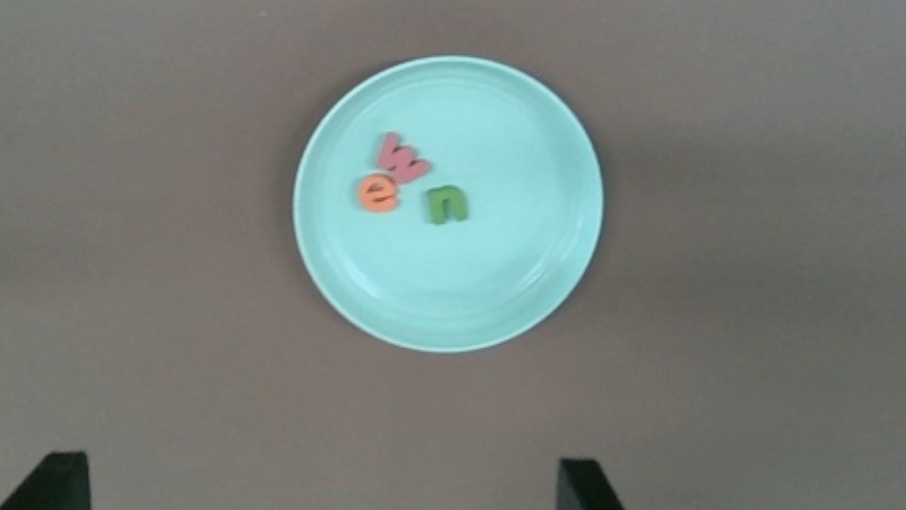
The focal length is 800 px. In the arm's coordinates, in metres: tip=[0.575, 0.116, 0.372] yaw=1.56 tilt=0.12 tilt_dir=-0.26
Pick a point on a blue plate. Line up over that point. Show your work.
Blue plate: at (512, 184)
Where the gripper would land: (377, 150)
Gap right in the picture ≈ 0.089 m
Gap up in the picture ≈ -0.024 m
Picture right, in the arm's axes = (cos(yaw), sin(yaw)) = (cos(1.56), sin(1.56)) = (0.011, 1.000)
Picture up, in the arm's axes = (-sin(yaw), cos(yaw)) = (-1.000, 0.011)
Move = gap right × picture right + gap up × picture up = 0.089 × (0.011, 1.000) + (-0.024) × (-1.000, 0.011) = (0.025, 0.089) m
New position = tip + move = (0.575, 0.116) + (0.025, 0.089) = (0.600, 0.205) m
Distance to move = √(0.025² + 0.089²) = 0.092 m
Lined up already (within 0.02 m)? 0.092 ≥ 0.02, so no
